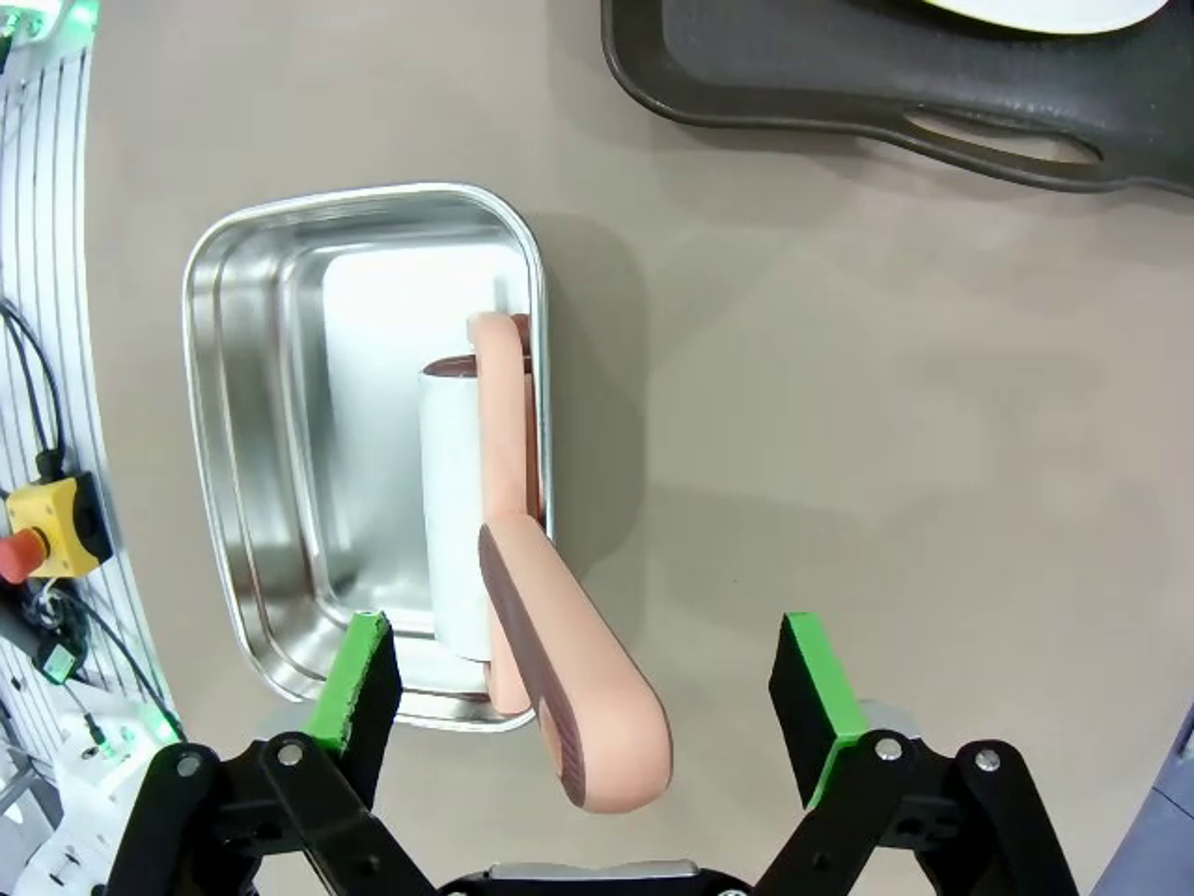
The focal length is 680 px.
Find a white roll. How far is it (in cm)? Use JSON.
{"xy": [450, 424], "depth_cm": 20.7}
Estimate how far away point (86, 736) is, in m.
0.519
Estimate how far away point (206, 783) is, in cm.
8.3
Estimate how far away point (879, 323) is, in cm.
23.0
